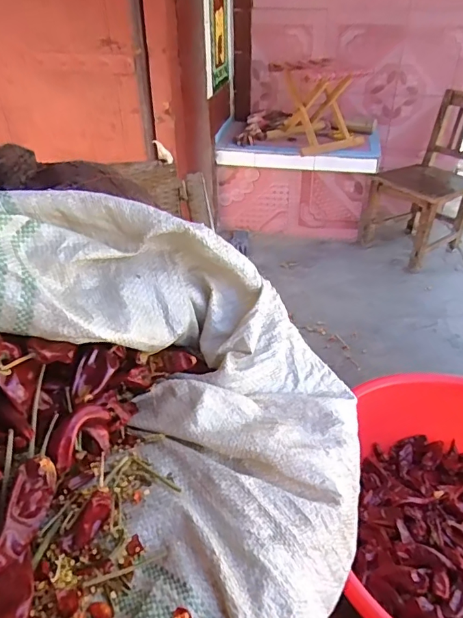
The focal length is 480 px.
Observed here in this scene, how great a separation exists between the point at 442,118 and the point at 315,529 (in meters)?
1.357

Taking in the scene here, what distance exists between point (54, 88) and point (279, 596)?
58.52 inches

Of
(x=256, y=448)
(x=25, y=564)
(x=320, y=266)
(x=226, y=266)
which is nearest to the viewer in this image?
(x=25, y=564)

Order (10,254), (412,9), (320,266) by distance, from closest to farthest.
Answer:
(10,254) → (412,9) → (320,266)

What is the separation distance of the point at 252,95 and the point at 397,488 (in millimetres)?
1324

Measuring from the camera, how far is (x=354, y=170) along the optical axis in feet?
5.049

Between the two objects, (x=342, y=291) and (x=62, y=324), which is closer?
(x=62, y=324)

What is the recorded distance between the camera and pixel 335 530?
40.1 cm

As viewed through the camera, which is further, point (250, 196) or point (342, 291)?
point (250, 196)

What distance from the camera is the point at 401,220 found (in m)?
1.696

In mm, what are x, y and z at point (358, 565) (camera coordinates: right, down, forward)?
(218, 440, 820)

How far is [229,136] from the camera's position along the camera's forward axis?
5.403 ft

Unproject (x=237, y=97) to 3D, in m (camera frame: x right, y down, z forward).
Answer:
(0.021, -0.729, 1.650)

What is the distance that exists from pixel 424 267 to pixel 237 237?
26.33 inches

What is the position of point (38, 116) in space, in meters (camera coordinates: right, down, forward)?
(-0.595, -0.595, 1.474)

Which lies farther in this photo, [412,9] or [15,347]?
[412,9]

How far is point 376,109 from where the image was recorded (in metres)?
1.525

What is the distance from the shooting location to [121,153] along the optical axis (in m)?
1.524

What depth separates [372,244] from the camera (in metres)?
1.701

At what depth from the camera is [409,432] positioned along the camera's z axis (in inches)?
43.59

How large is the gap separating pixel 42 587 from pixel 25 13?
4.720 ft

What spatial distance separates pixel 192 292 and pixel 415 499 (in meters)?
0.679

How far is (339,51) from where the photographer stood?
4.716ft
